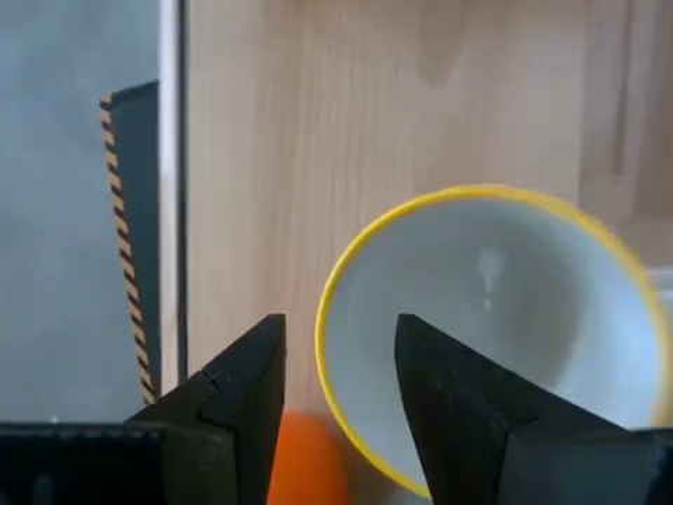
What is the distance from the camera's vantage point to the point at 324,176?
23.3cm

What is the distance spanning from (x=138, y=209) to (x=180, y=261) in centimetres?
113.2

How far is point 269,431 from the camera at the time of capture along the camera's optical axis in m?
0.081

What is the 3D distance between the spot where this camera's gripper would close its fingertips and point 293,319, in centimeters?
13.4

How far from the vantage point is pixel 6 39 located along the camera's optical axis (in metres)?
1.384

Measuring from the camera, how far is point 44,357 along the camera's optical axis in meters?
1.413

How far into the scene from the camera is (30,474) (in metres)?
0.034

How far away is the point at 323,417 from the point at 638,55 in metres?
0.244

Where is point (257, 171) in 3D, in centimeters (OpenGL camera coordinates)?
(-4.3, 4.3, -24.1)

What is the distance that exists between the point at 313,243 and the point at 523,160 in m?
0.106

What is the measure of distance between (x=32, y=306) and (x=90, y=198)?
42.7cm

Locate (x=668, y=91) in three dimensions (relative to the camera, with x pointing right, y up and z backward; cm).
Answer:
(16.3, 7.9, -23.5)

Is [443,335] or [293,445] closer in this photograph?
[443,335]

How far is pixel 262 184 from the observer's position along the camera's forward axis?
0.791ft

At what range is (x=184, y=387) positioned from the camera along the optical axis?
6.8 cm

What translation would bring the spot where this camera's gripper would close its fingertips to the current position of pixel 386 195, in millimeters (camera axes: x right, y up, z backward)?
(21, 48, -116)

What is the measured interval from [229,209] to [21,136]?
1528mm

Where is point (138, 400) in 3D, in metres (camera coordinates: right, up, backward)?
(-0.603, -0.449, -1.333)

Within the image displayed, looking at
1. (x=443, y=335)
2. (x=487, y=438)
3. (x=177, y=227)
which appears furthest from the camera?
(x=177, y=227)

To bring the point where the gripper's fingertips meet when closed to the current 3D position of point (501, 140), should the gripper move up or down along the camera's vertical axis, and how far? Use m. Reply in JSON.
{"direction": "up", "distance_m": 0.071}

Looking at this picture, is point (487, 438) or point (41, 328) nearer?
point (487, 438)

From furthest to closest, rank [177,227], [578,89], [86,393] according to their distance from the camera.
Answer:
1. [86,393]
2. [177,227]
3. [578,89]

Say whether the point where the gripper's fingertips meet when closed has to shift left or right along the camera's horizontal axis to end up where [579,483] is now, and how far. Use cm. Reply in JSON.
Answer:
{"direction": "right", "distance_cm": 2.3}

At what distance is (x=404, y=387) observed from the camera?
0.323 ft

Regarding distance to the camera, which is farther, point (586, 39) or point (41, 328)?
point (41, 328)

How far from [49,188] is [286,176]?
1.445m

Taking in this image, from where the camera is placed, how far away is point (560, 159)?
0.682 feet
